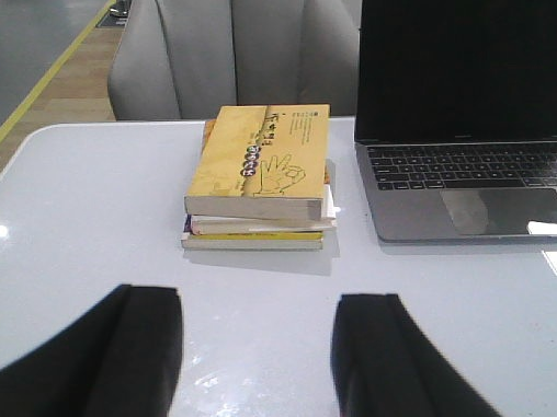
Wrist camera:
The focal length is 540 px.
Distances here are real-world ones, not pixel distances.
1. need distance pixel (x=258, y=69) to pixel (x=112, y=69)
28.6 centimeters.
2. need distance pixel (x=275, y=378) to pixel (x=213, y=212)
19.0 centimeters.
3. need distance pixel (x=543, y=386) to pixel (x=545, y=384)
0.3 centimeters.
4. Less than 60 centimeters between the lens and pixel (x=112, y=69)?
No.
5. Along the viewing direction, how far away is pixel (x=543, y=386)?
44.7 centimeters.
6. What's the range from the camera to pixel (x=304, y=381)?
45.2 centimeters.
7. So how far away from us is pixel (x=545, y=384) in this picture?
44.9 centimeters.
